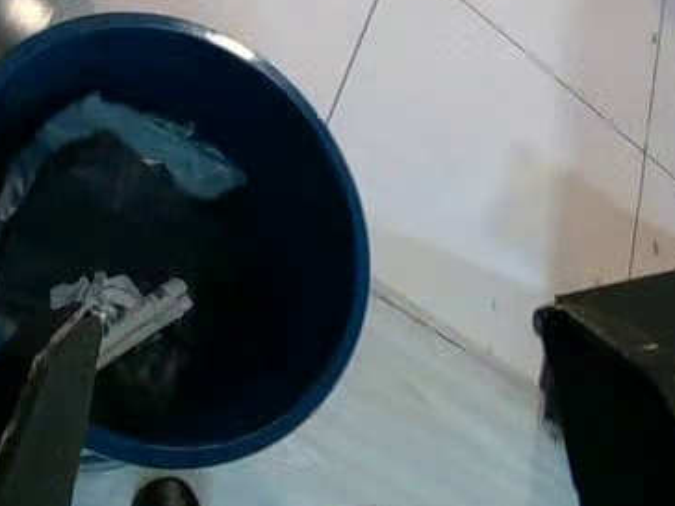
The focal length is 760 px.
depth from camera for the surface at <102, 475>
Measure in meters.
about 0.656m
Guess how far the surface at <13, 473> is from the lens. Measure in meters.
about 0.074m
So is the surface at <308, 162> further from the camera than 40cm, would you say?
yes
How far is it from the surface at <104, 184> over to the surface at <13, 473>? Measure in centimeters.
about 52.8cm
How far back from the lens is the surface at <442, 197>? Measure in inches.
about 38.9in
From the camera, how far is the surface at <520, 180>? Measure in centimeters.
about 110.1cm
